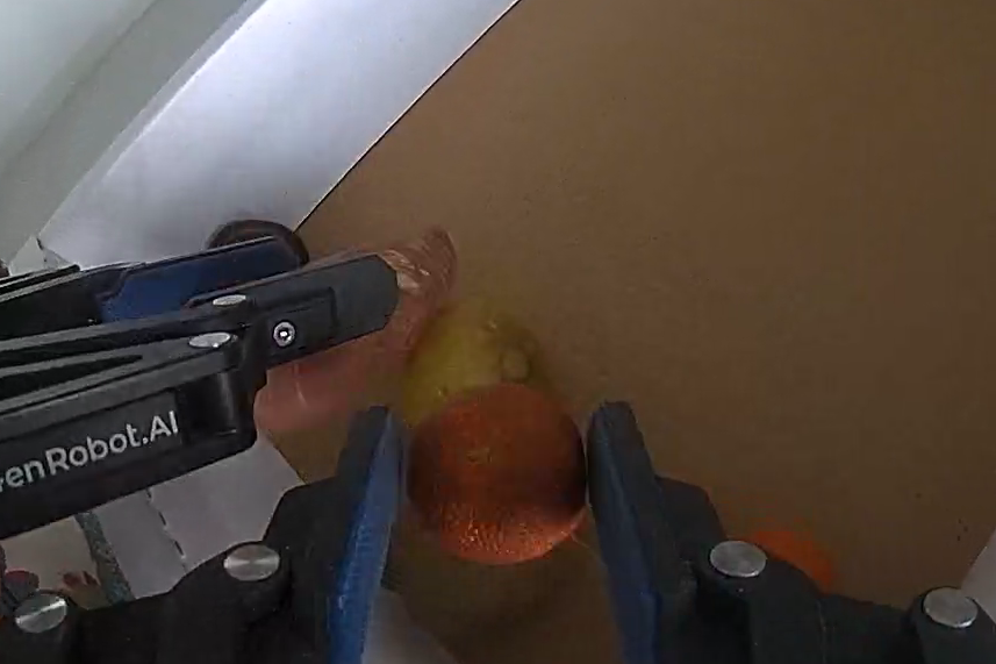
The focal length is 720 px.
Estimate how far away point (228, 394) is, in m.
0.10
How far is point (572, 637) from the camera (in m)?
0.18
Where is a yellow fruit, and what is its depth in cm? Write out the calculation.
Pixel: (474, 343)
Endpoints: (405, 376), (527, 331)
Apparent span = sqrt((527 - 405)^2 + (376 - 331)^2) = 130 px
Actual span: about 3.8 cm
Depth = focal length * actual span / apparent span = 720 * 3.8 / 130 = 21.0 cm
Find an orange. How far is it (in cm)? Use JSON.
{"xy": [493, 469], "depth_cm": 10.5}
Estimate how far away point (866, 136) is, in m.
0.23
